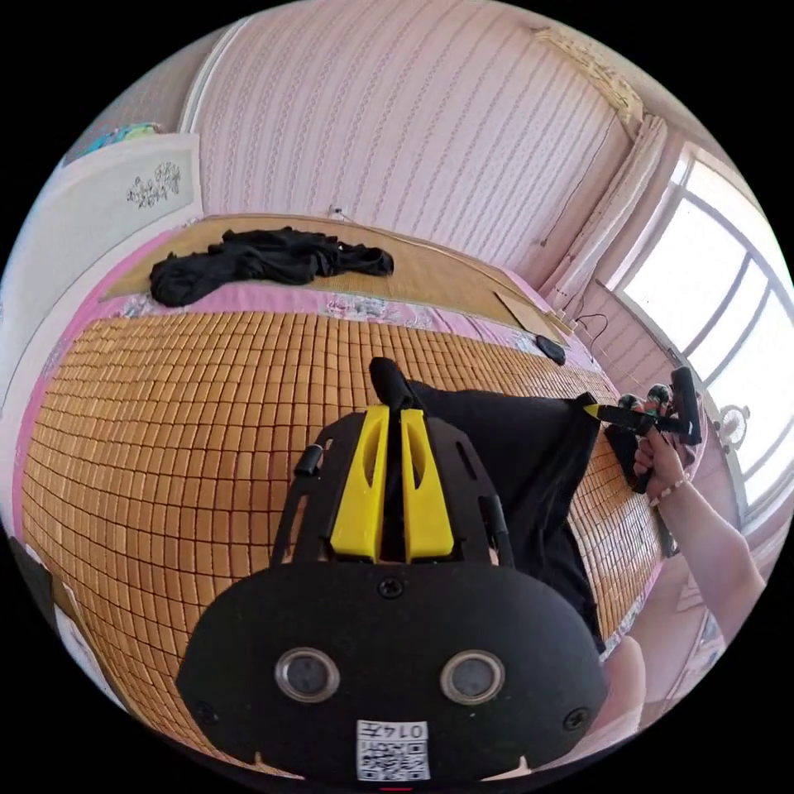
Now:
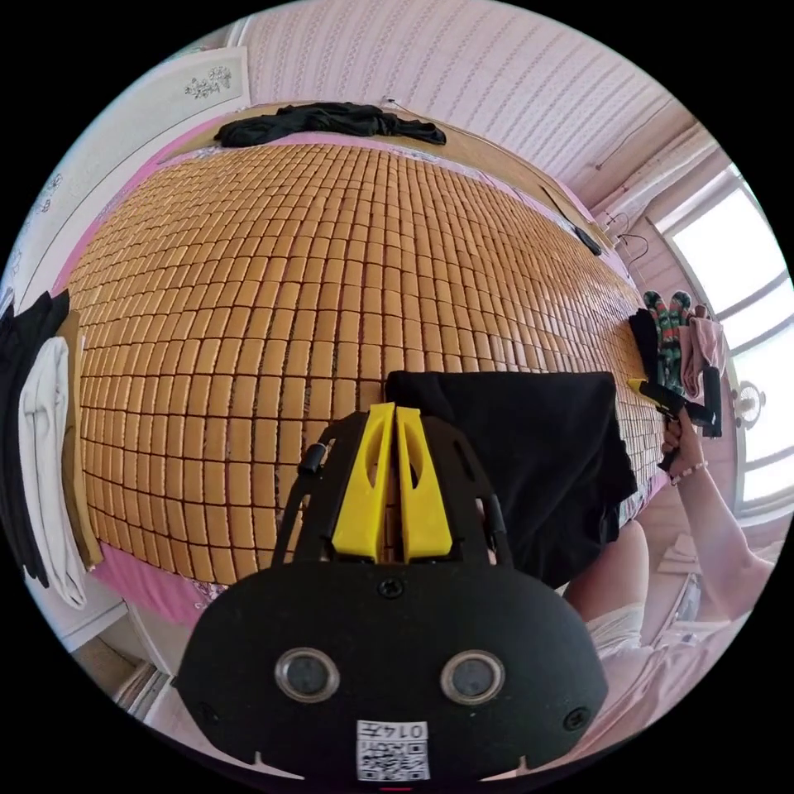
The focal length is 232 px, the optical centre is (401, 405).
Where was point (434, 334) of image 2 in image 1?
hidden
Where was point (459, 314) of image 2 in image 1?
hidden
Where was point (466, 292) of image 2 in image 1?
hidden
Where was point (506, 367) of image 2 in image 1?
hidden
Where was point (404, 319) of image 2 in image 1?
hidden
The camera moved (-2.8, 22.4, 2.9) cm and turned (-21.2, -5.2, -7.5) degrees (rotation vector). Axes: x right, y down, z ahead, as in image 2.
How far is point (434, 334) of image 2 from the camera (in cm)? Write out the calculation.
Same point in image 1: hidden, so can't triangulate
Depth by eye ≈ 24.2 cm
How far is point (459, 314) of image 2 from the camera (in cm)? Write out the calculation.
Same point in image 1: hidden, so can't triangulate
Depth by eye ≈ 26.1 cm
